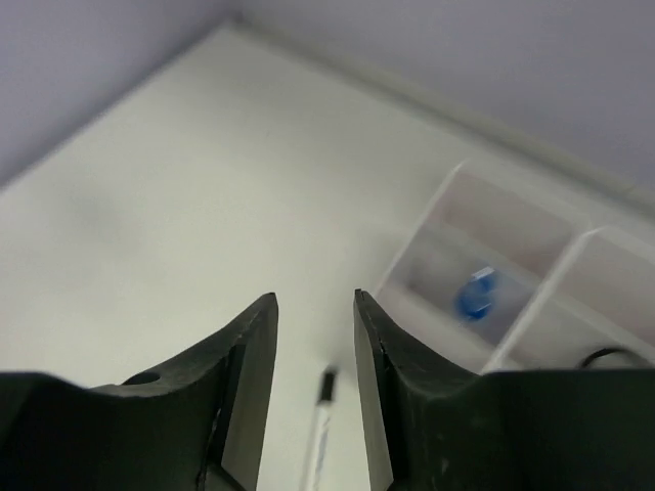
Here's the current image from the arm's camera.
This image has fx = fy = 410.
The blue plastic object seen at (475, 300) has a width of 0.9 inches.
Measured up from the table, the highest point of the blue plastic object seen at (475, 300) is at 5.1 inches.
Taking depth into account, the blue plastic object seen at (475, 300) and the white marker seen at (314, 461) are 7.3 inches apart.
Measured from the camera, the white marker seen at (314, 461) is 12.8 inches away.
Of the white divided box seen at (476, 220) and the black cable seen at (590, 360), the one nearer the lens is the black cable.
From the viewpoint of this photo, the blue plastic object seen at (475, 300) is 10.5 inches away.
